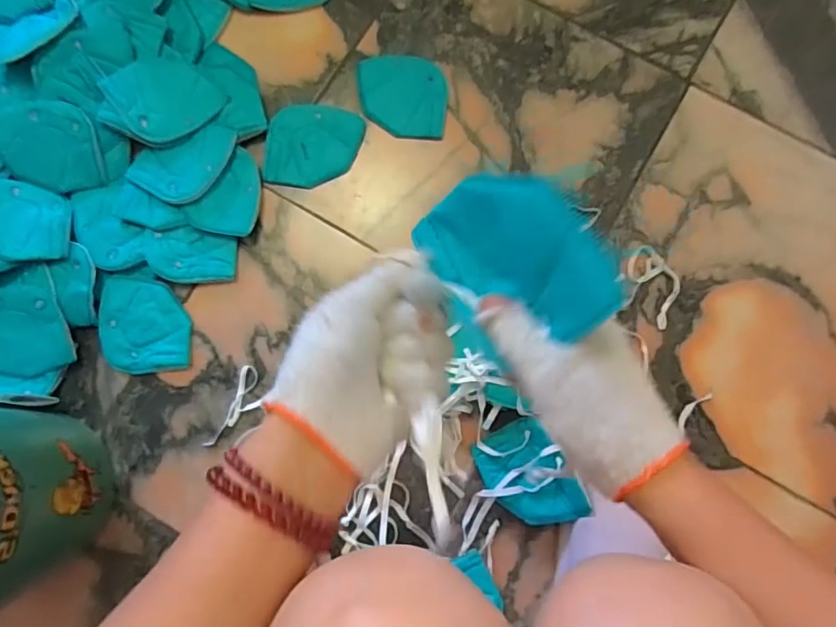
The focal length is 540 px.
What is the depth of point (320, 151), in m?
0.670
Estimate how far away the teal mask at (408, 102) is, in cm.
68.5
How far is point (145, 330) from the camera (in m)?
0.632
